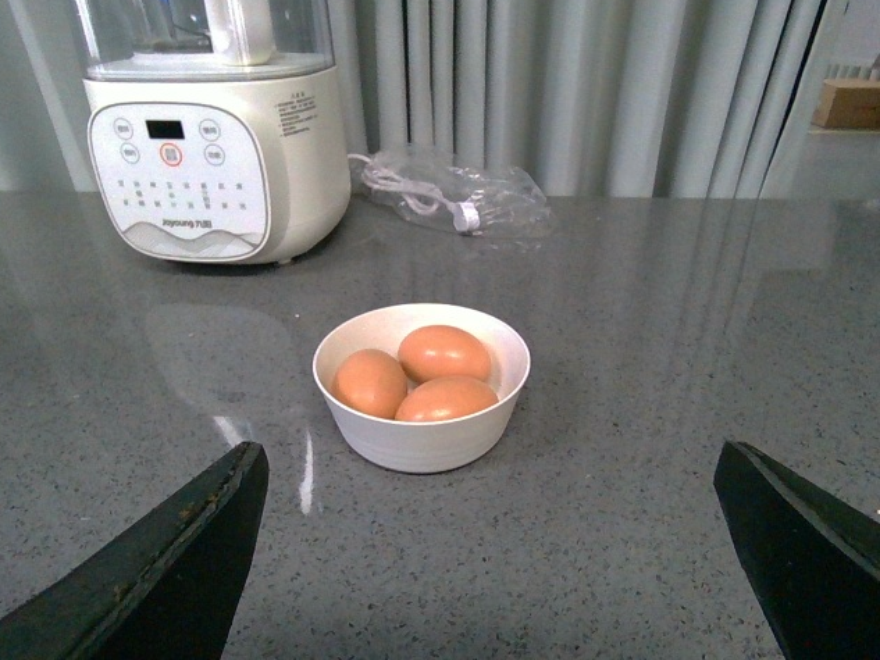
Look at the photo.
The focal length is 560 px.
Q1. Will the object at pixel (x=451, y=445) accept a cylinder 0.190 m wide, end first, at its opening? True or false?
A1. False

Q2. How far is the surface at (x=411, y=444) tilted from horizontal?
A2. 76°

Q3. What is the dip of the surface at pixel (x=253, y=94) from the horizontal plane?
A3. 79°

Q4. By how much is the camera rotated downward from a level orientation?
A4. 30°

